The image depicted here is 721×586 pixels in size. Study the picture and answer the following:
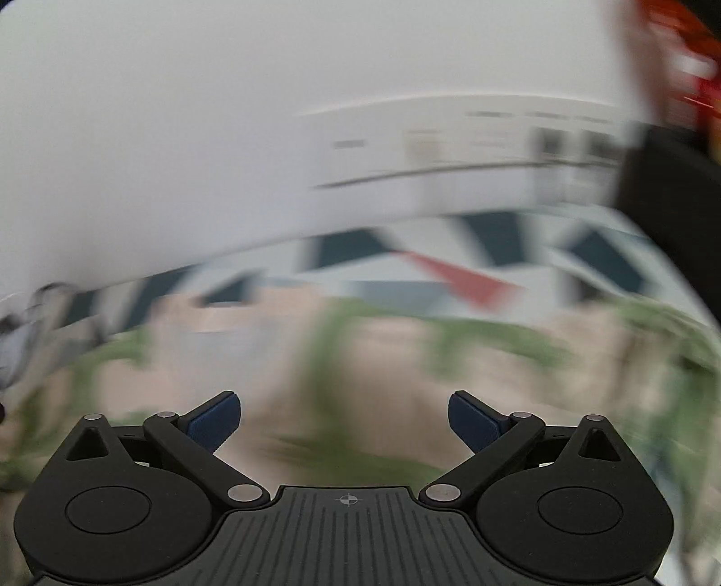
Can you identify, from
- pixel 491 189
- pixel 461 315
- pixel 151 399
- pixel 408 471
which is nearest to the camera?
pixel 408 471

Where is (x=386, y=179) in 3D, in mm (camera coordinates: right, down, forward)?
(52, -163, 384)

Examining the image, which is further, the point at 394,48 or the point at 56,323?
the point at 56,323

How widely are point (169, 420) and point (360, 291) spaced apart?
10.80 inches

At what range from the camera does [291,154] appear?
358 mm

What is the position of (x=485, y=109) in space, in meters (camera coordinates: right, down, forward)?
(0.167, -0.240, 0.316)

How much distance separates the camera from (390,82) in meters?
0.301

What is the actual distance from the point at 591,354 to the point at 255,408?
0.245 metres

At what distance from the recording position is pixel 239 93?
301 millimetres

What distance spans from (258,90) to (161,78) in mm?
120

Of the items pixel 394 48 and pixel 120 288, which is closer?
pixel 394 48

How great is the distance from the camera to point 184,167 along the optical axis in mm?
355

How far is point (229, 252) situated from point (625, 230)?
1.868ft

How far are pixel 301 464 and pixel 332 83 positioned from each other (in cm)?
35.7

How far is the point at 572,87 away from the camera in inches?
11.04

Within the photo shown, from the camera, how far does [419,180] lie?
0.384 metres

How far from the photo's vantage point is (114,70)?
0.244m

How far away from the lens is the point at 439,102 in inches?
12.39

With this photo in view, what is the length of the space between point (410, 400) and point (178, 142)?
0.376 m

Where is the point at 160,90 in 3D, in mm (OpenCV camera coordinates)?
(-210, -256, 281)

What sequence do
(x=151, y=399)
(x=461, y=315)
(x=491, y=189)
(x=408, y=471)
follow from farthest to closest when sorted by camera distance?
(x=491, y=189), (x=461, y=315), (x=151, y=399), (x=408, y=471)

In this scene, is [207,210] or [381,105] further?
[207,210]

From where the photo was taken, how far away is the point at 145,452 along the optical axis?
7.2cm
